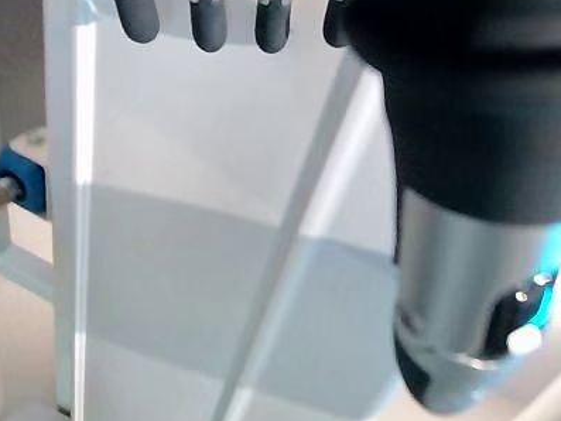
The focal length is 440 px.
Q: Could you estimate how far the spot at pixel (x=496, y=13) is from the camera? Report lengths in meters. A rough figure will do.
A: 0.05 meters
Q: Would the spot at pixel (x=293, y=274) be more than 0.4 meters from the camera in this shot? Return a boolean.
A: false
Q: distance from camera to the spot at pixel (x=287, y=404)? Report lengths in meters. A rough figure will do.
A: 0.27 meters
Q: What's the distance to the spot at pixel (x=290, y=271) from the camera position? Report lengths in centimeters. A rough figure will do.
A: 22 centimeters
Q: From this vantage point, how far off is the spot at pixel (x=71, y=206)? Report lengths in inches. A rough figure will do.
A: 10 inches
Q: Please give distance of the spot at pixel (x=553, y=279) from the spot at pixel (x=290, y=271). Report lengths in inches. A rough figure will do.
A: 6 inches
